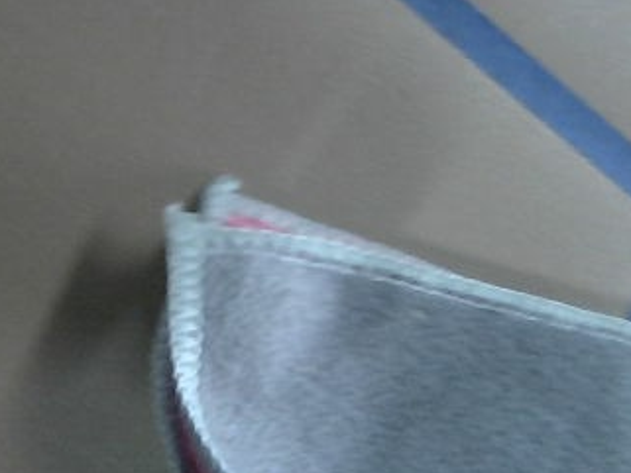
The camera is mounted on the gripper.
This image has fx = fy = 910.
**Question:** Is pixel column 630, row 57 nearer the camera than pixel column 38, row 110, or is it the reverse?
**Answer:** pixel column 38, row 110

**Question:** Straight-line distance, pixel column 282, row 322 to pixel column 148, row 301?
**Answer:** 1.1 inches

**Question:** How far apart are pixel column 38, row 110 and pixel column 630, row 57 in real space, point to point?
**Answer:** 5.3 inches

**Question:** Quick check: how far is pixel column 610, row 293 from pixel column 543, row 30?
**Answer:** 2.5 inches

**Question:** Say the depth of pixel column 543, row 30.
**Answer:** 8.3 inches

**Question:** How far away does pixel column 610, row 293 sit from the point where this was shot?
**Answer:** 8.7 inches

